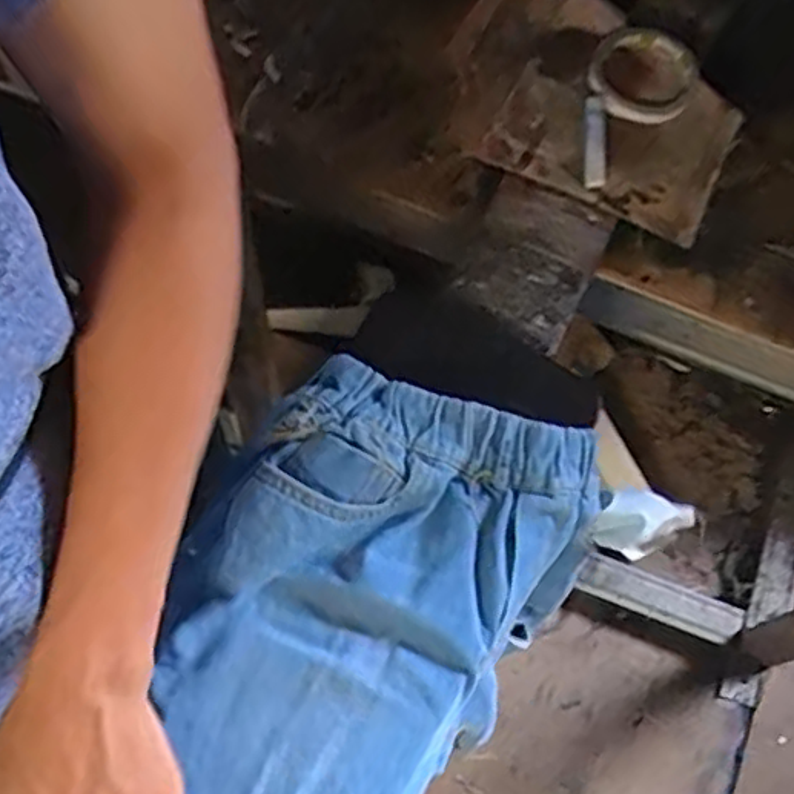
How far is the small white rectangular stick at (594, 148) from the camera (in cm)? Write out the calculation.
Opposite edges: (594, 94), (594, 191)
True span ~ 7.2 cm
Span in the image = 191 - 94 = 97 px
Focal length ~ 860 px
Distance = focal length * true span / span in the image = 860 * 7.2 / 97 = 63.8 cm
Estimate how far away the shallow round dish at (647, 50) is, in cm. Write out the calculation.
Opposite edges: (586, 76), (698, 76)
True span ~ 8.6 cm
Span in the image = 698 - 586 = 112 px
Distance = focal length * true span / span in the image = 860 * 8.6 / 112 = 66.0 cm
